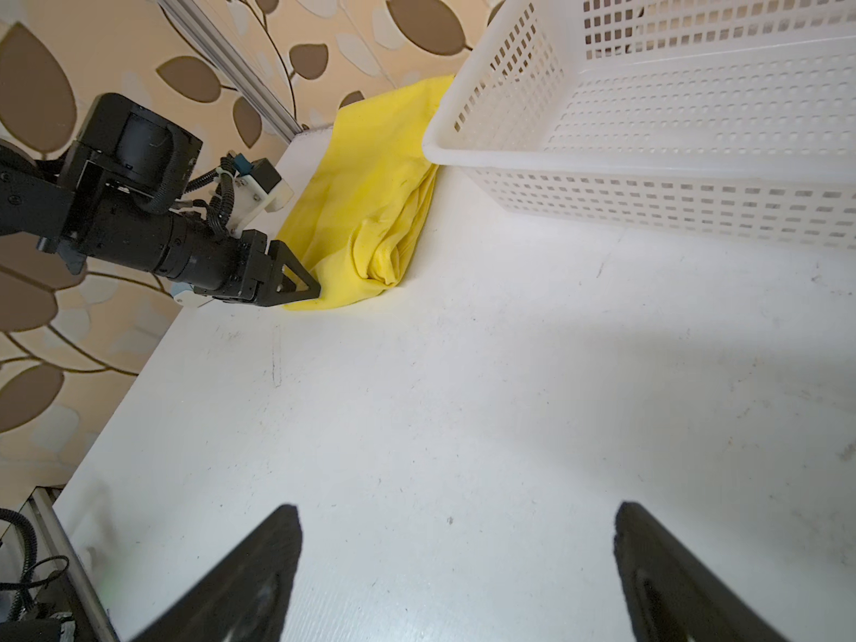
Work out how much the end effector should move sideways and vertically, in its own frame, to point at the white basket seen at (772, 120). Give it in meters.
right 0.256 m and up 0.092 m

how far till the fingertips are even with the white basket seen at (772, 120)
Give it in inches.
about 10.6 in

